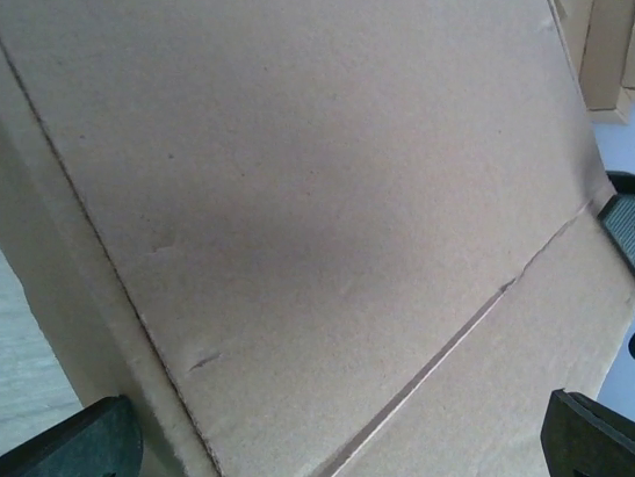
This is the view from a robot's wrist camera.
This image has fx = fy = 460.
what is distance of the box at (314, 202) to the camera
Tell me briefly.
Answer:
The depth is 11.3 cm.
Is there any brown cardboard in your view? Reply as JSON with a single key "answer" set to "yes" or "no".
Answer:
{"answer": "yes"}
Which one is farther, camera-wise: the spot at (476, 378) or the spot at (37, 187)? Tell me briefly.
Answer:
The spot at (476, 378), it's more distant.
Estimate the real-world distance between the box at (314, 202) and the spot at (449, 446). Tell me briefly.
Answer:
About 8.6 cm.
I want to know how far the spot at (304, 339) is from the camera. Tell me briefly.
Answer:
Close to 10.5 cm.
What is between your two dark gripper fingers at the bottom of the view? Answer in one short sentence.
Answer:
Brown cardboard is between the two dark gripper fingers.
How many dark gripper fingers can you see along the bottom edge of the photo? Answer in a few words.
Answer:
Two gripper fingers.
